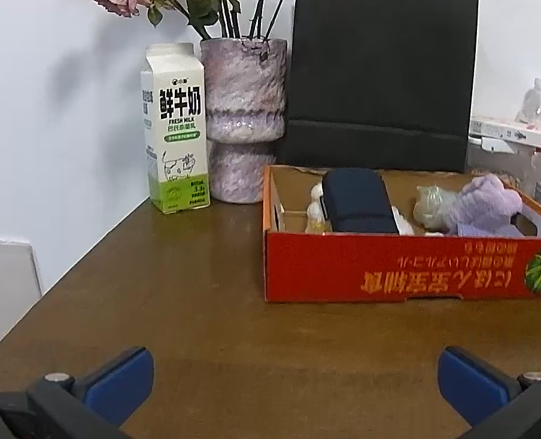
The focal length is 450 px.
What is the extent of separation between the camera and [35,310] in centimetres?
38.6

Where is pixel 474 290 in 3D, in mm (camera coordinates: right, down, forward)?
(201, 69, 404)

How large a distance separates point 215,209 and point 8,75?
54.7 centimetres

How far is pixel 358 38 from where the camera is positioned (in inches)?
22.29

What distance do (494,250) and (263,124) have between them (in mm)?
360

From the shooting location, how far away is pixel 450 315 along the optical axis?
0.387 m

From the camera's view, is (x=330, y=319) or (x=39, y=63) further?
(x=39, y=63)

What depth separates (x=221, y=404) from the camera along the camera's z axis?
28.7 centimetres

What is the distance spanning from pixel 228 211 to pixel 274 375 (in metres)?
0.352

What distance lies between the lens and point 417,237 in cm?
37.9

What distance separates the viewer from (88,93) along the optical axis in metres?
0.755

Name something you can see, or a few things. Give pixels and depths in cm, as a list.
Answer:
- black paper bag (379, 75): 57.7 cm
- milk carton (173, 128): 59.0 cm
- dark navy pouch (355, 200): 45.7 cm
- purple fluffy cloth (484, 200): 46.2 cm
- shallow red cardboard box (418, 269): 39.2 cm

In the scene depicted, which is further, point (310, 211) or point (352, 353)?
point (310, 211)

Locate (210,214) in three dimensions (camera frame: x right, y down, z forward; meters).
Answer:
(-0.083, -0.007, 0.624)

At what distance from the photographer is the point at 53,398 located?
0.083 metres

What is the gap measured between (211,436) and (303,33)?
509 mm

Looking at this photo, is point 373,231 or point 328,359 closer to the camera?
point 328,359

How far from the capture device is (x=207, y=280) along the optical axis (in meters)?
0.451
